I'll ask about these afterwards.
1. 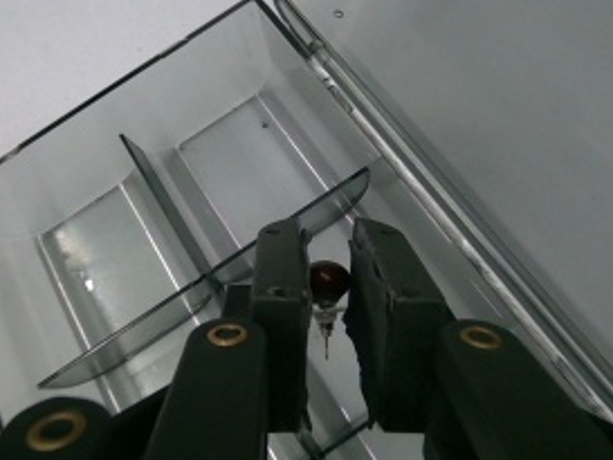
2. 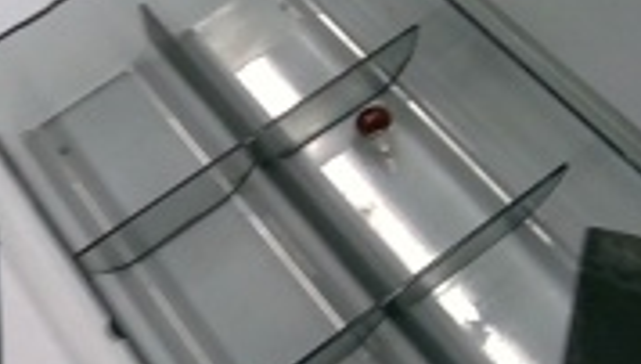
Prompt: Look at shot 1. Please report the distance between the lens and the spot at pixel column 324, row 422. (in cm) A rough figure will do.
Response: 15

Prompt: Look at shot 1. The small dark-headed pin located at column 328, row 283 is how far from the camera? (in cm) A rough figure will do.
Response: 9

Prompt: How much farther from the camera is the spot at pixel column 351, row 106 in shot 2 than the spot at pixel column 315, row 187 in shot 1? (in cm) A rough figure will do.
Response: 7

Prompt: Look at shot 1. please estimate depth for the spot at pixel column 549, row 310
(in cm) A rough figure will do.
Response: 15

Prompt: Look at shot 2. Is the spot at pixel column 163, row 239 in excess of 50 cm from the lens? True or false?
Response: False

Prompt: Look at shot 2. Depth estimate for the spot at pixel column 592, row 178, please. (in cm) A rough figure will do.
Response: 24

